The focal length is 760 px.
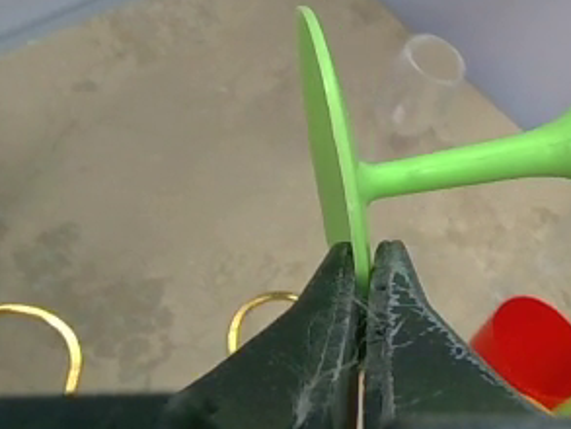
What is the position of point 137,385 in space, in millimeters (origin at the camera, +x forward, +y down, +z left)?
(621, 128, 110)

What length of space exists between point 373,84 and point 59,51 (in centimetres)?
34.2

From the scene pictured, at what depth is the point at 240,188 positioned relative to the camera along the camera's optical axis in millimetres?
747

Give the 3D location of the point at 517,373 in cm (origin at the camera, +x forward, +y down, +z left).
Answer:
(58.5, 12.4, -18.1)

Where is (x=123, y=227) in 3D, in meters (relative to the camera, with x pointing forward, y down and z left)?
(0.688, 0.009, 0.136)

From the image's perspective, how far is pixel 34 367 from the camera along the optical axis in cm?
60.6

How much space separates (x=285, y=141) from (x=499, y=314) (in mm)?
325

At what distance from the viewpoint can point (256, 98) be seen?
814 mm

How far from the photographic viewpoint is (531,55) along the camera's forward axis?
90.0cm

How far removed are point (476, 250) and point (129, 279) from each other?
1.170ft

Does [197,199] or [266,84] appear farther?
[266,84]

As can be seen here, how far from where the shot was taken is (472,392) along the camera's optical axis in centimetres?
3.5

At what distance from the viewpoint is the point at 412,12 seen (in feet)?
3.24

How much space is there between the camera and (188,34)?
832 mm

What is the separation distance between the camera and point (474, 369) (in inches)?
3.37

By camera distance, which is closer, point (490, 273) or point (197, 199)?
point (197, 199)

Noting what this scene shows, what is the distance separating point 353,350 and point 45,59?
71.8cm

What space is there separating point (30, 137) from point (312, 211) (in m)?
0.26

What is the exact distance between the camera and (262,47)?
0.86 meters

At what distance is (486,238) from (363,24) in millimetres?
318
